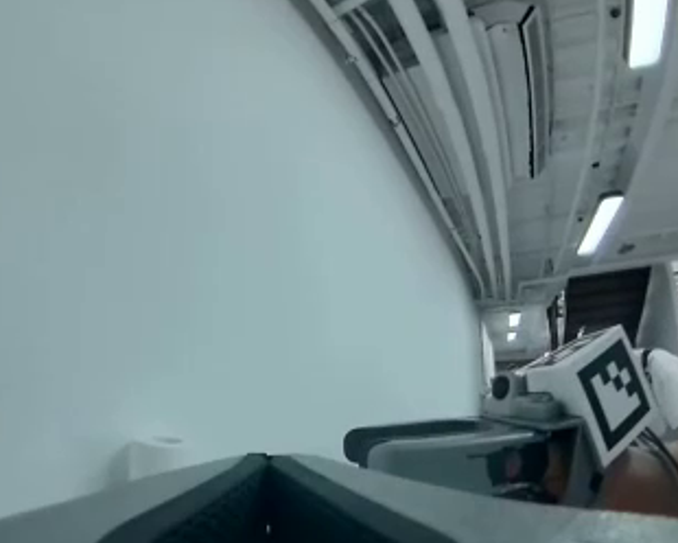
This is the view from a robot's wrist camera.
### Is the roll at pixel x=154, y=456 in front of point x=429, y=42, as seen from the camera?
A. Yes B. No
A.

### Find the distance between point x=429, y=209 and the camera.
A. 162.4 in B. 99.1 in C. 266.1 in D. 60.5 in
B.

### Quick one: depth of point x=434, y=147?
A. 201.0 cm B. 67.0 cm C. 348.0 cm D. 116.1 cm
A.

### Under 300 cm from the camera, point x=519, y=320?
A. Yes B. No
B.

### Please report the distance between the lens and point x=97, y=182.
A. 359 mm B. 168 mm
A.

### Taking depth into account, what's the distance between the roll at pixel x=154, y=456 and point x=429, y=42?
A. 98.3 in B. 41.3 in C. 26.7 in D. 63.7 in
D.

